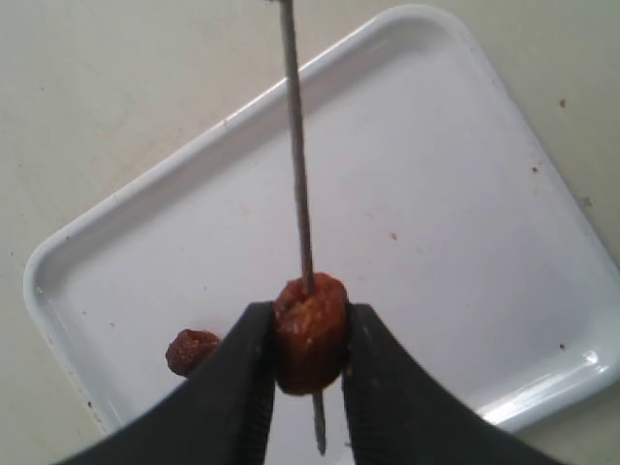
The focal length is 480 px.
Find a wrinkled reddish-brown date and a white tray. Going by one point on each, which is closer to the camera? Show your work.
Wrinkled reddish-brown date: pixel (311, 324), depth ≈ 10.6 cm
White tray: pixel (449, 223), depth ≈ 22.7 cm
Depths: 10.6 < 22.7
Closer to the camera: wrinkled reddish-brown date
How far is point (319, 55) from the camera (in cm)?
22.5
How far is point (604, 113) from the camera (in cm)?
21.4
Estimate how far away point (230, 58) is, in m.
0.238
